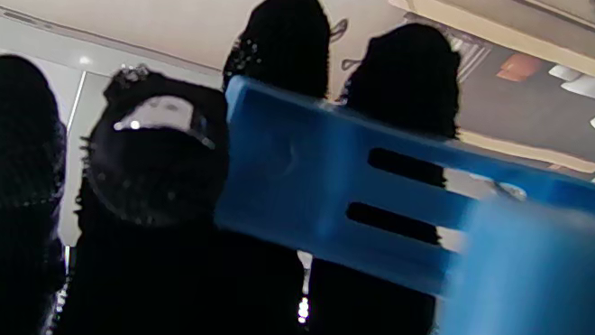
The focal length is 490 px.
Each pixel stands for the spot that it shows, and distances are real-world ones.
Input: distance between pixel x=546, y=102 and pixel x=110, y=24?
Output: approx 76.0 cm
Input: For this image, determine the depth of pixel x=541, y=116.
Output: About 96.6 cm from the camera.
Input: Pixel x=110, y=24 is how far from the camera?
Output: Maybe 62.4 cm.
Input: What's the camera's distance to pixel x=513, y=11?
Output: I'd say 76.4 cm.
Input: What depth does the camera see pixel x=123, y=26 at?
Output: The camera is 63.1 cm from pixel x=123, y=26.
